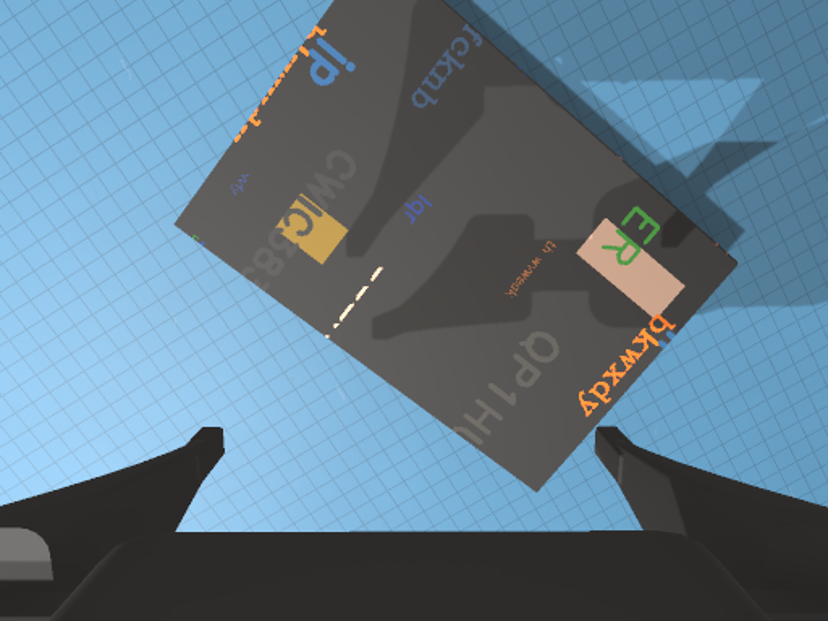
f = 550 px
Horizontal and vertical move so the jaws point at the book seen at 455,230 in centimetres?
1.7 centimetres right, 5.6 centimetres up

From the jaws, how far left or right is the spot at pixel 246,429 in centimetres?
7.1 centimetres left

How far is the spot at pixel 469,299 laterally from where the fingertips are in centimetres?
2.3 centimetres right

